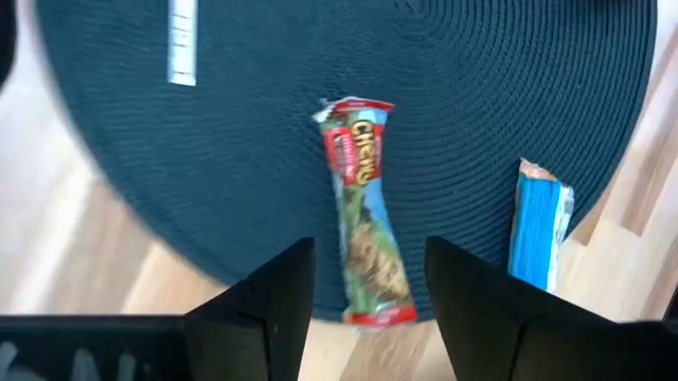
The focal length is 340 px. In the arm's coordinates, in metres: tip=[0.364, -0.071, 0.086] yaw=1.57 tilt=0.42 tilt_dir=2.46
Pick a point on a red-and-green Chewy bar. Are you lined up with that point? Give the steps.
Red-and-green Chewy bar: pixel (364, 212)
Spot straight below the gripper: (314, 222)
Gap right in the image ≈ 0.025 m
Gap up in the image ≈ 0.006 m
Image right, in the arm's axes = (cos(yaw), sin(yaw)) = (cos(1.57), sin(1.57)) = (0.001, 1.000)
Image up, in the arm's axes = (-sin(yaw), cos(yaw)) = (-1.000, 0.001)
Move = gap right · image right + gap up · image up = 0.025 · (0.001, 1.000) + 0.006 · (-1.000, 0.001) = (-0.006, 0.025) m
Target = tip + move = (0.364, -0.071) + (-0.006, 0.025) = (0.358, -0.046) m
Length of the move = √((-0.006)² + 0.025²) = 0.026 m
Lined up (within 0.02 m)? 0.026 ≥ 0.02, so no
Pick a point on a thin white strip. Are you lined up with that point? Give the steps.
Thin white strip: pixel (182, 42)
Spot straight below the gripper: (314, 222)
Gap right in the image ≈ -0.070 m
Gap up in the image ≈ 0.096 m
Image right, in the arm's axes = (cos(yaw), sin(yaw)) = (cos(1.57), sin(1.57)) = (0.001, 1.000)
Image up, in the arm's axes = (-sin(yaw), cos(yaw)) = (-1.000, 0.001)
Move = gap right · image right + gap up · image up = -0.070 · (0.001, 1.000) + 0.096 · (-1.000, 0.001) = (-0.096, -0.070) m
Target = tip + move = (0.364, -0.071) + (-0.096, -0.070) = (0.268, -0.141) m
Length of the move = √((-0.096)² + (-0.070)²) = 0.119 m
Lined up (within 0.02 m)? 0.119 ≥ 0.02, so no
